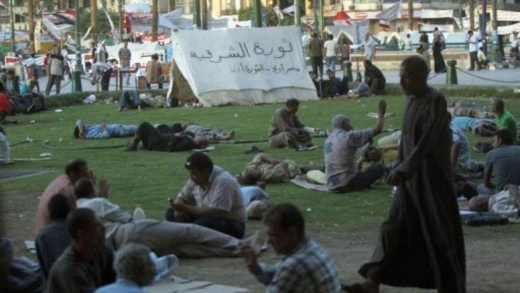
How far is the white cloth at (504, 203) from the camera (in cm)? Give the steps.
Edge pixels: (488, 209), (518, 209)
Real size ~ 31.7 cm
Size in pixels = 518 - 488 = 30 px
Focal length ~ 1250 px
Distance = focal length * real size / size in pixels = 1250 * 31.7 / 30 = 1320.8 cm
